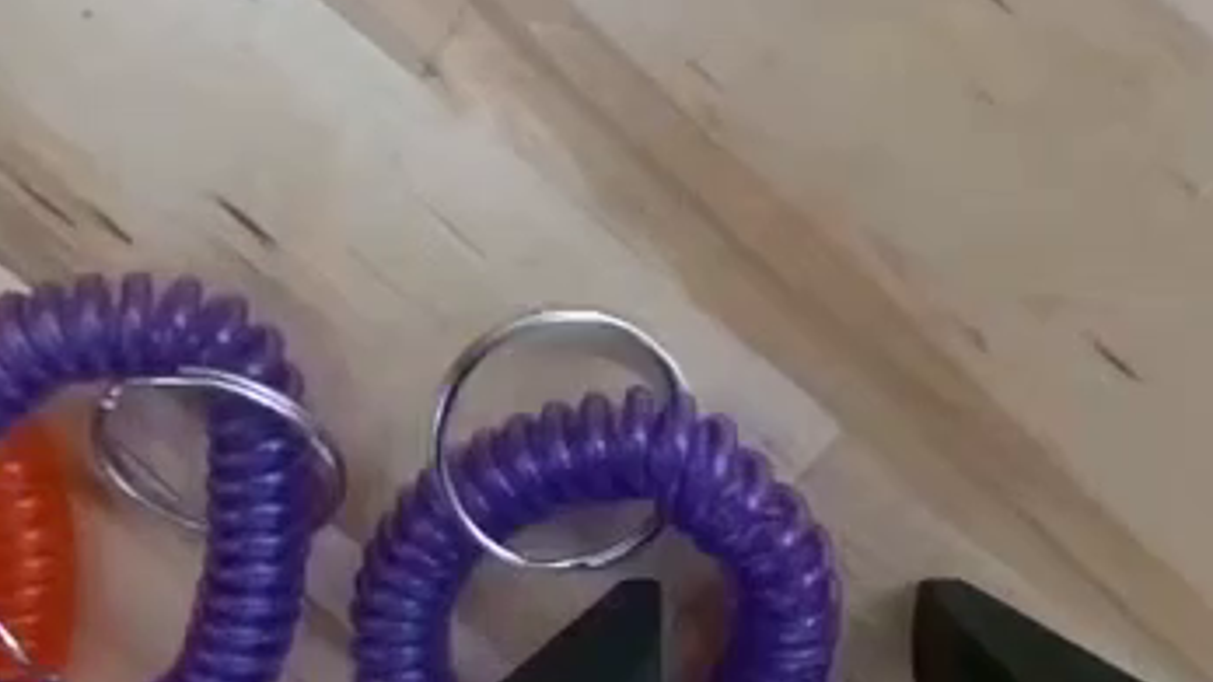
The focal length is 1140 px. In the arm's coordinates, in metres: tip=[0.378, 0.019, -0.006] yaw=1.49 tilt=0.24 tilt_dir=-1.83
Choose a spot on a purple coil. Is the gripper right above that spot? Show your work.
Purple coil: pixel (578, 456)
Spot straight below the gripper: (802, 623)
Gap right in the picture ≈ -0.020 m
Gap up in the picture ≈ 0.018 m
Picture right, in the arm's axes = (cos(yaw), sin(yaw)) = (cos(1.49), sin(1.49)) = (0.081, 0.997)
Picture up, in the arm's axes = (-sin(yaw), cos(yaw)) = (-0.997, 0.081)
Move = gap right * picture right + gap up * picture up = -0.020 * (0.081, 0.997) + 0.018 * (-0.997, 0.081) = (-0.020, -0.018) m
Target = tip + move = (0.378, 0.019) + (-0.020, -0.018) = (0.358, 0.001) m
Length of the move = sqrt((-0.020)^2 + (-0.018)^2) = 0.027 m
Lined up (within 0.02 m)? 0.027 >= 0.02, so no
